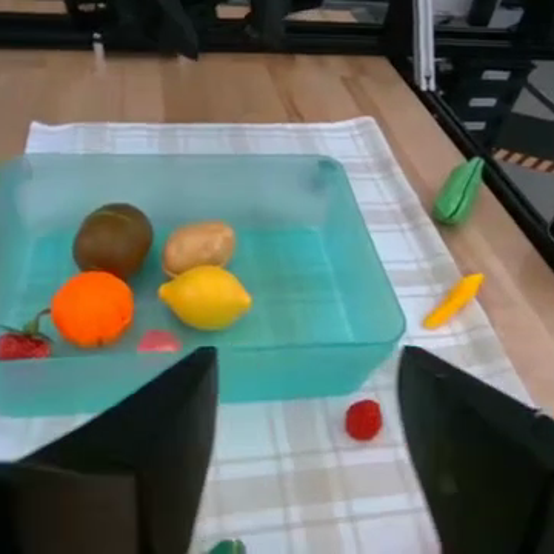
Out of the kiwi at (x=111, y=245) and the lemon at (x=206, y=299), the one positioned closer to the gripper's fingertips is the lemon.
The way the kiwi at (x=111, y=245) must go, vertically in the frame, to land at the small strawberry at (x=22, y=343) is down.
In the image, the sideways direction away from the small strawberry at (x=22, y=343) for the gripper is right.
